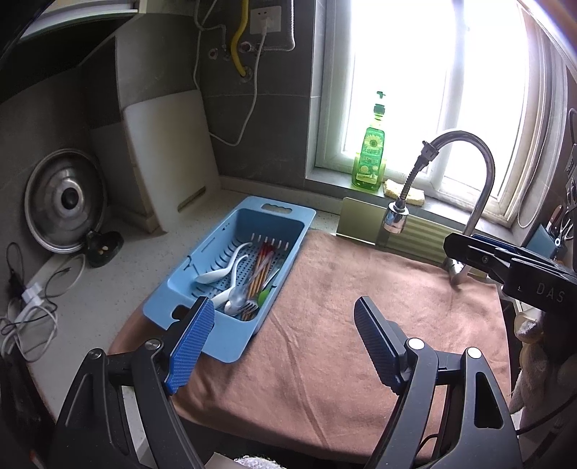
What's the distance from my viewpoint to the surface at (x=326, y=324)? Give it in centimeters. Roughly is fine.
34 centimeters from the camera.
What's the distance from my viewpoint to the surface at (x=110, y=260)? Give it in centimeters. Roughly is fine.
46 centimeters from the camera.
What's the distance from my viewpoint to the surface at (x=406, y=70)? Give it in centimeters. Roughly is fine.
43 centimeters from the camera.
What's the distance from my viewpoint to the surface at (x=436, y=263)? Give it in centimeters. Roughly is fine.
48 centimeters from the camera.
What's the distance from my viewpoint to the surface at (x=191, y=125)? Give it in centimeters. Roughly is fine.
54 centimeters from the camera.
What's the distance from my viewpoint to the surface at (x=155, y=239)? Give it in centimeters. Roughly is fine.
53 centimeters from the camera.
